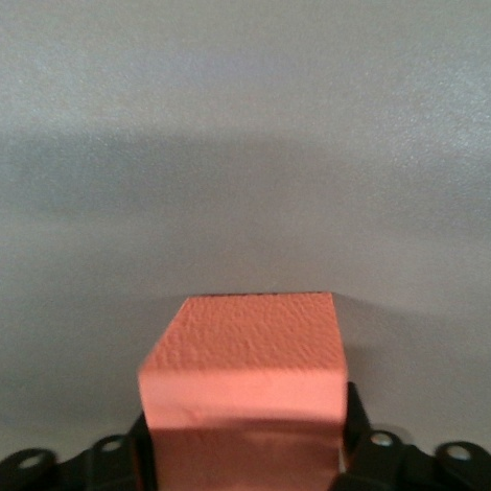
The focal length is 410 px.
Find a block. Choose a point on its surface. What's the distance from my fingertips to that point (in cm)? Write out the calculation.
Where the fingertips would meet: pixel (258, 399), depth ≈ 16.4 cm
Block: pixel (243, 376), depth ≈ 11.8 cm
Forward = object depth − fingertip depth = 11.8 − 16.4 = -4.6 cm
Right of the fingertips ≈ -0.1 cm
Down from the fingertips ≈ -2.4 cm
Straight-line distance = √(forward² + right² + down²) = √((-4.6)² + (-0.1)² + (-2.4)²) = 5.2 cm
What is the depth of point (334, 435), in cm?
12.3
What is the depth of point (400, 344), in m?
0.174
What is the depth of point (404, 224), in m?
0.161
